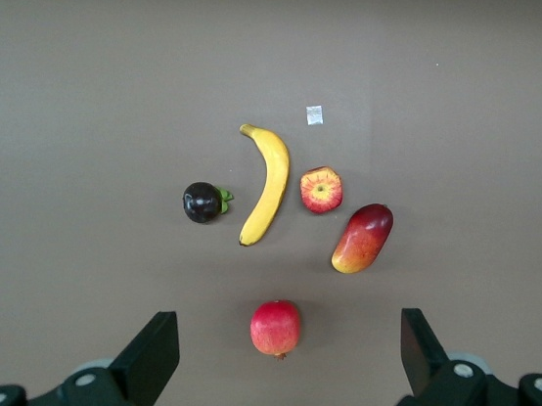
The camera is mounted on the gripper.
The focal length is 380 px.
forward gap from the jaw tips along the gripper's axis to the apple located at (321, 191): 39 cm
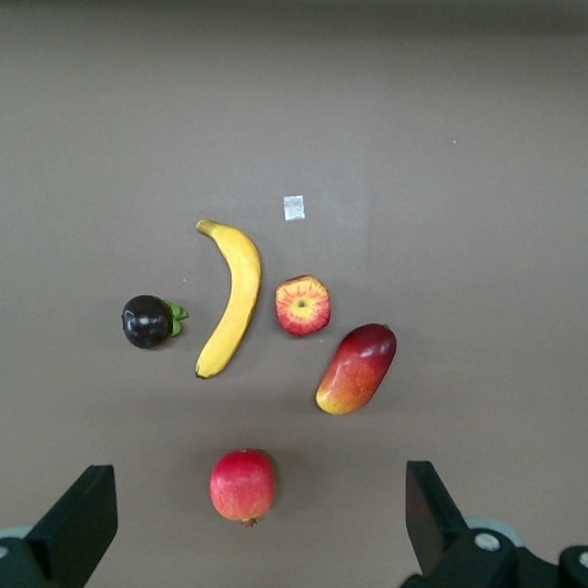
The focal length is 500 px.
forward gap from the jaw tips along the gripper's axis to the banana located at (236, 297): 41 cm
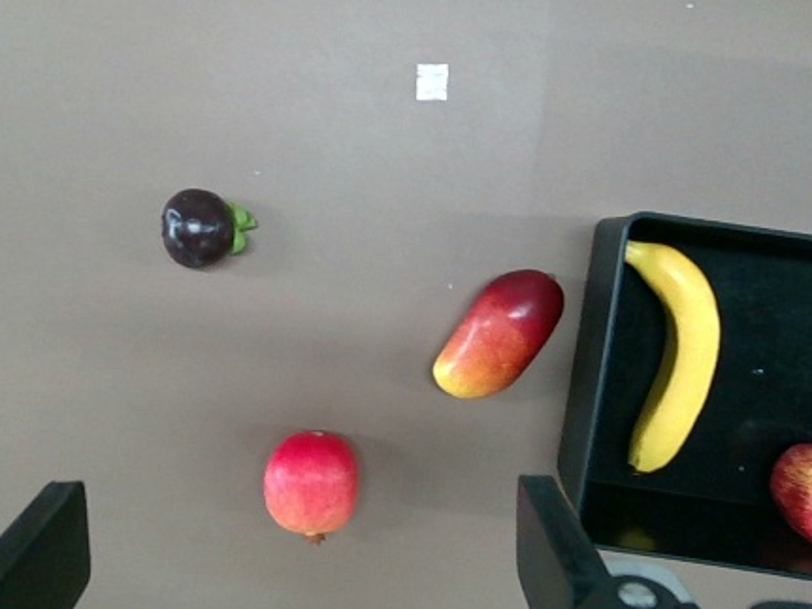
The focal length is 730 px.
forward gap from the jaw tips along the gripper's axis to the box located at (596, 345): 37 cm
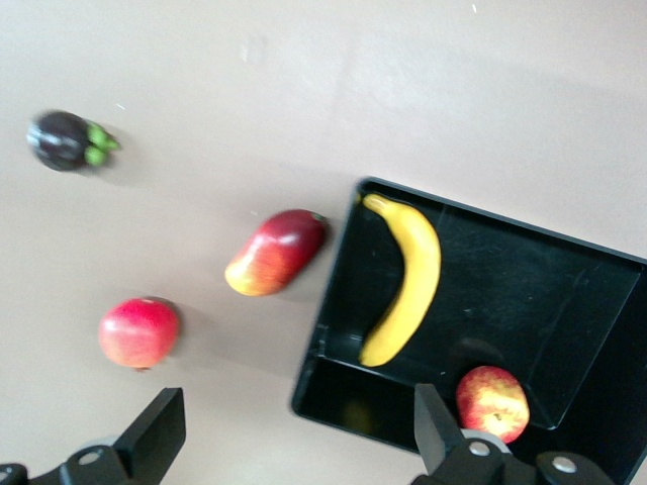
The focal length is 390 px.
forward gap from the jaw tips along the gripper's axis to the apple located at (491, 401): 22 cm
